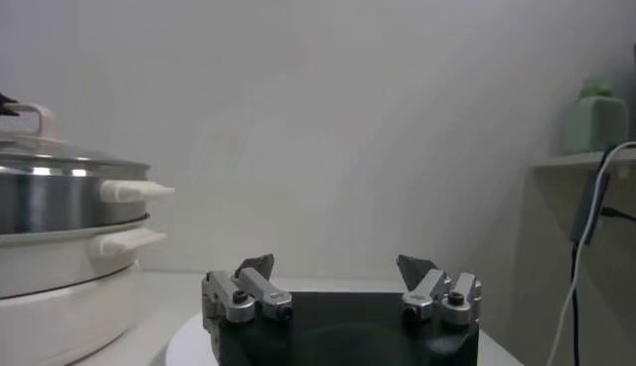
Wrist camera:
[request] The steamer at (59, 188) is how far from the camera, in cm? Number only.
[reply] 31.7
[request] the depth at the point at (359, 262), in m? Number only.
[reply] 0.738
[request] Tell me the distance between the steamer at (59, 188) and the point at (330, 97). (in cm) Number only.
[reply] 52.4
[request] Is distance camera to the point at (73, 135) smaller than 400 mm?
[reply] No.
